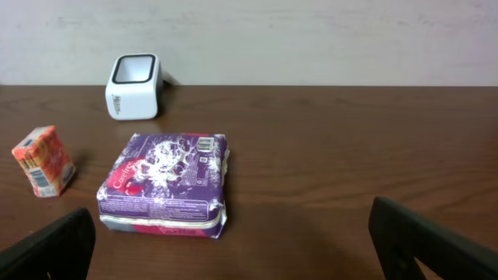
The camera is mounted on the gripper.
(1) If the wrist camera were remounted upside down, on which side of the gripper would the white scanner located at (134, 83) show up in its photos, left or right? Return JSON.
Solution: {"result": "right"}
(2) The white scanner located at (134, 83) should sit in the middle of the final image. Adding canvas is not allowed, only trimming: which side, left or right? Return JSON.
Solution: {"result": "right"}
